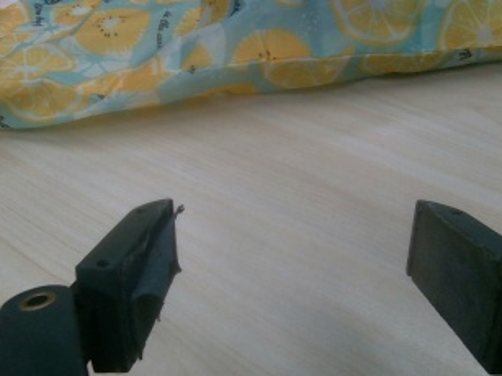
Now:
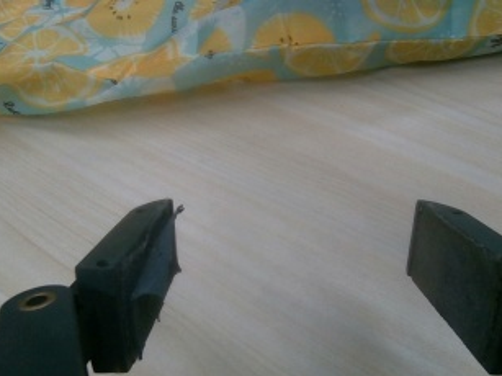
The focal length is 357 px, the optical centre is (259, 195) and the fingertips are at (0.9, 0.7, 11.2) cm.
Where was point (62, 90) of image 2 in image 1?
[51, 105]
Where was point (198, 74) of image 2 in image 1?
[181, 88]
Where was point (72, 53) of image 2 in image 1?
[61, 69]
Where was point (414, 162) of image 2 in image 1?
[388, 169]
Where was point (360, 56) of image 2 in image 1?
[335, 70]
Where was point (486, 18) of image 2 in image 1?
[453, 33]
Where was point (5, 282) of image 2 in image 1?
out of view
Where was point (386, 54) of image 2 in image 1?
[361, 67]
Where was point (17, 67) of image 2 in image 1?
[7, 83]
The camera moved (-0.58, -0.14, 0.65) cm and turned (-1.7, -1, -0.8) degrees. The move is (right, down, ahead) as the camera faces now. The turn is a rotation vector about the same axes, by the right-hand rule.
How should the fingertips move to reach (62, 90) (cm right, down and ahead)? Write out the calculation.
Same point in image 1: (51, 105)
Lens distortion: small
Without the rotation = (51, 105) rotated by (1.7, 1, 0.8) degrees = (59, 92)
Shift in x = 59 - 62 = -3 px, too small to triangulate
Depth ≈ 18.2 cm
Right of the camera = (x - centre x) * depth / focal length = (62 - 259) * 18.2 / 357 = -10.0 cm
Down from the camera = (y - centre y) * depth / focal length = (90 - 195) * 18.2 / 357 = -5.4 cm
Offset = (right, down, depth) - fingertips = (-10.0, -5.4, 18.2) - (0.9, 0.7, 11.2) = (-10.9, -6.1, 7.0) cm
Between the fingers? no
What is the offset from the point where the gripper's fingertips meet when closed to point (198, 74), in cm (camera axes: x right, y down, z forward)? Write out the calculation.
Same point in image 1: (181, 88)
Lens distortion: small
Without the rotation = (181, 88) rotated by (1.7, 1, 0.8) degrees = (188, 76)
Shift in x = 188 - 198 = -10 px
Pixels from centre = 188 - 259 = -71 px
Depth = (focal length * move right - pixels from centre * move ahead) / shift = (357 * (-0.58) - (-71) * 0.65) / (-10) = (-207.06 - (-46.15)) / (-10) = -160.91 / (-10) = 16.1 cm
Right of the camera = (x - centre x) * depth / focal length = (198 - 259) * 16.1 / 357 = -2.8 cm
Down from the camera = (y - centre y) * depth / focal length = (74 - 195) * 16.1 / 357 = -5.5 cm
Offset = (right, down, depth) - fingertips = (-2.8, -5.5, 16.1) - (0.9, 0.7, 11.2) = (-3.7, -6.2, 4.9) cm
Between the fingers? no
